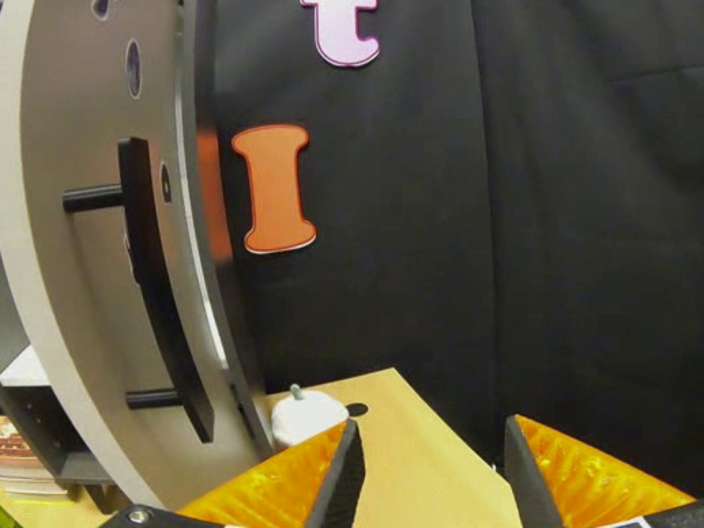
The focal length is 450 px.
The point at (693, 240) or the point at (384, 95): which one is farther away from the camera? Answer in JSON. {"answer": "point at (384, 95)"}
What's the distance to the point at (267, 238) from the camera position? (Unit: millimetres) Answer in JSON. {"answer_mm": 347}
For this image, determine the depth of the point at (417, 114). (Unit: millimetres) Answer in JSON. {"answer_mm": 359}
